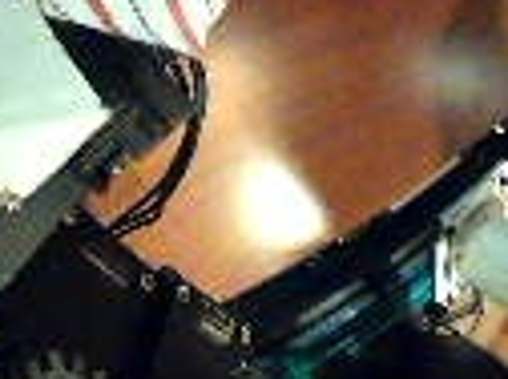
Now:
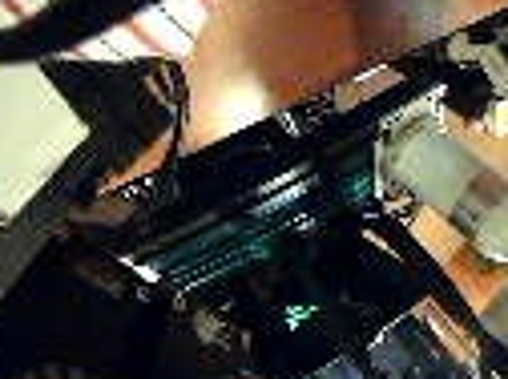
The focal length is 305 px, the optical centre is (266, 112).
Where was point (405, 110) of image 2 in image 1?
[468, 200]
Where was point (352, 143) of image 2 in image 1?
[411, 248]
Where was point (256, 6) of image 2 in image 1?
[296, 100]
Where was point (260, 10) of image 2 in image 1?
[302, 106]
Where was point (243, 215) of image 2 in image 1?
[283, 348]
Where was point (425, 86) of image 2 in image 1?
[488, 167]
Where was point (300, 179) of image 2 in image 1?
[349, 300]
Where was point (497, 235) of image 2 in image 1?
out of view
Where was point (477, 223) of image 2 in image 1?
out of view
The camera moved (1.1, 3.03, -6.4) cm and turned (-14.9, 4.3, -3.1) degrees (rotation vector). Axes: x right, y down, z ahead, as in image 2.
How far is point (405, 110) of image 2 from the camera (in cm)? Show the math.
Same point in image 1: (468, 200)
Lens distortion: too large to triangulate
Estimated depth ≈ 38.5 cm
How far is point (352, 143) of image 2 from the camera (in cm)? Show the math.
Same point in image 1: (411, 248)
Lens distortion: too large to triangulate
Estimated depth ≈ 37.8 cm
